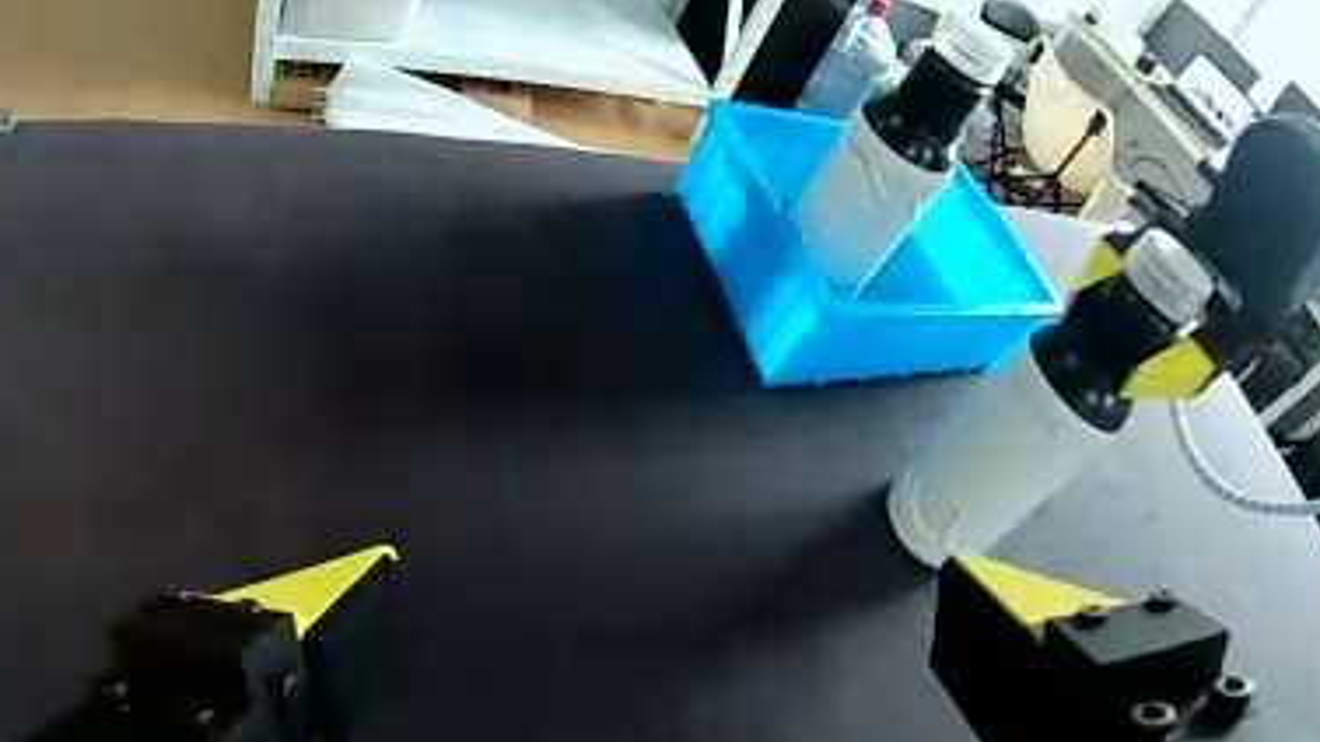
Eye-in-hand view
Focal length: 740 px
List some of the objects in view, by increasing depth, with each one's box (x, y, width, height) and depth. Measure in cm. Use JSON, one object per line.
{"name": "white bottle", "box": [886, 231, 329, 336], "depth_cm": 30.5}
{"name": "white bottle", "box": [795, 14, 213, 276], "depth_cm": 36.5}
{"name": "blue plastic bin", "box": [676, 102, 381, 283], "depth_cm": 52.2}

